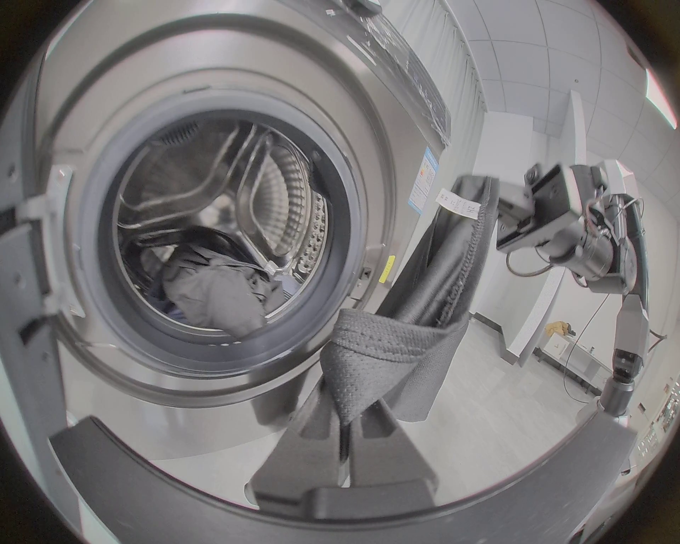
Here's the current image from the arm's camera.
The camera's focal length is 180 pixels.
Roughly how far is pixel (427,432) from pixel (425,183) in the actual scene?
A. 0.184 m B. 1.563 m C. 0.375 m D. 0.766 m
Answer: D.
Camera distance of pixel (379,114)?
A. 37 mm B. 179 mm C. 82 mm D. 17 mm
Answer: B.
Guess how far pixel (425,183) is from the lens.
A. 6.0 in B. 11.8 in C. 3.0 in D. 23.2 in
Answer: B.
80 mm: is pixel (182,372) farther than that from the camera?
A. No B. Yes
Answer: B.
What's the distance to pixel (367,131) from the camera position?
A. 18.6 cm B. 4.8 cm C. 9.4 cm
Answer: A.
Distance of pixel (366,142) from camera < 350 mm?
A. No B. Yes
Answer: B.
